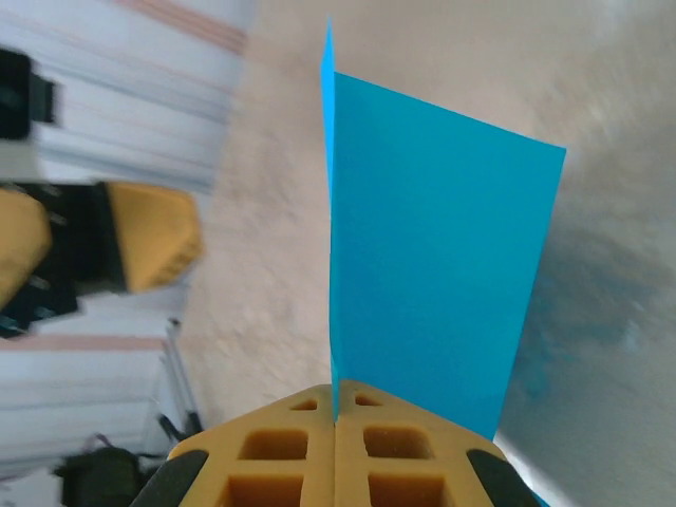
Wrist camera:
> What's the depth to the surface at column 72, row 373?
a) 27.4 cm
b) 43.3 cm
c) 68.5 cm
c
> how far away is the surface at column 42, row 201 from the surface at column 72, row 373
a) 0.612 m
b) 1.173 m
a
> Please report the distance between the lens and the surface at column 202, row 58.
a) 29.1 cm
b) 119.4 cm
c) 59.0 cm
c
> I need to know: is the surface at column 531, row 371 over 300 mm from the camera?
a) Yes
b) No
b
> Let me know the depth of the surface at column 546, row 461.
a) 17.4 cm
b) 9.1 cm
a
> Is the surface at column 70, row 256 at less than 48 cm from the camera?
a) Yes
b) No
a
